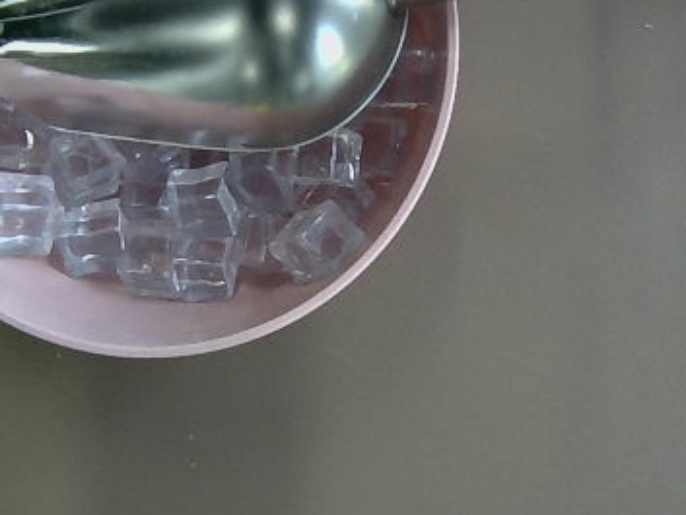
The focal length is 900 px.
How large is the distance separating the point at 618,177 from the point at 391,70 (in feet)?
0.434

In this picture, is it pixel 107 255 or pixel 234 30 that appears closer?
pixel 234 30

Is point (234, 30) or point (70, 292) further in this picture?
point (70, 292)

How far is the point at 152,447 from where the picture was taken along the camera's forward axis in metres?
0.393

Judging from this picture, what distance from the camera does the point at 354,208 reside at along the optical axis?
12.83 inches

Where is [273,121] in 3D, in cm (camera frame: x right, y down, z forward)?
(-2.2, -4.4, 29.2)

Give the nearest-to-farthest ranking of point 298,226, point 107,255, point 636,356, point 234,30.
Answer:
point 234,30, point 298,226, point 107,255, point 636,356

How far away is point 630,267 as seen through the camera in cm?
37.4

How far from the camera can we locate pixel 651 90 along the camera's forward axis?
0.374 metres

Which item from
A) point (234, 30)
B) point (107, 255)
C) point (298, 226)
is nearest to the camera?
point (234, 30)

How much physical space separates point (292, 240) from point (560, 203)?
125mm

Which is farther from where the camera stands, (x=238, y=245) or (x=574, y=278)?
(x=574, y=278)

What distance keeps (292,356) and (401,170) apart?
0.107 metres

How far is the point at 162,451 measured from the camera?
1.289ft

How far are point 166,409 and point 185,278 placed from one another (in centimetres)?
7.8

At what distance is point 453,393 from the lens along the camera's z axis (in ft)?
1.249

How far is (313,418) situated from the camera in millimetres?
387

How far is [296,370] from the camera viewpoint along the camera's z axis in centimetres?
38.8

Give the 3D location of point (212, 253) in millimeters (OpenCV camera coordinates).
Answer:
(-48, -1, 339)

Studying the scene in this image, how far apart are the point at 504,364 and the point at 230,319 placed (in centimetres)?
12.6

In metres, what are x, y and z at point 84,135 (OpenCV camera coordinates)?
(-0.093, -0.044, 0.332)

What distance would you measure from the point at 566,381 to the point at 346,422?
0.095m

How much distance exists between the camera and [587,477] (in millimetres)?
375
